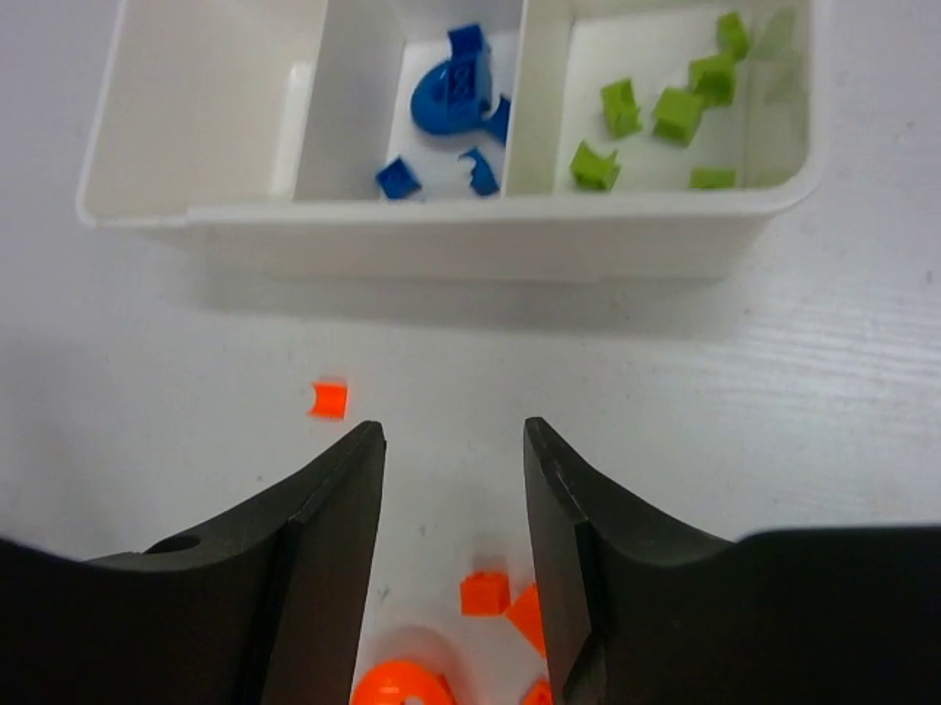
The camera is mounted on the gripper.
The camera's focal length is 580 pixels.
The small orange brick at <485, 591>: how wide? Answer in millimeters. Around 19 mm
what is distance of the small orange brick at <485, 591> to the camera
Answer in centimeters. Around 22.8 cm
